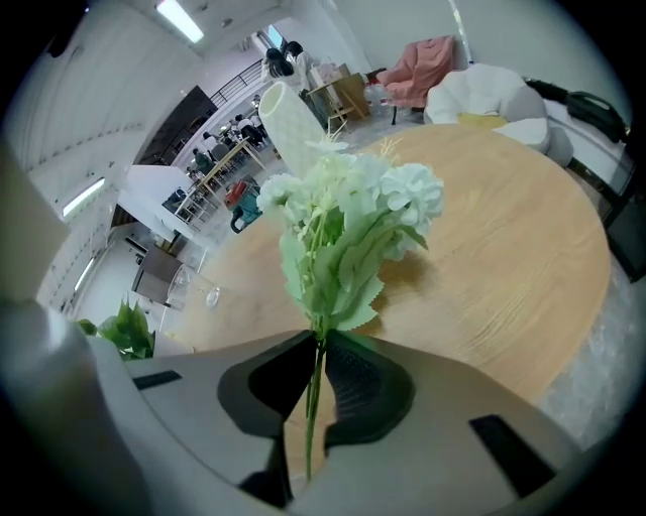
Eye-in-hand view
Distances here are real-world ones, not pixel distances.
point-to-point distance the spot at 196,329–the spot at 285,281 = 32 centimetres
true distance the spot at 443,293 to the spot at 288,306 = 19 centimetres
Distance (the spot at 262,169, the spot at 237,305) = 352 centimetres
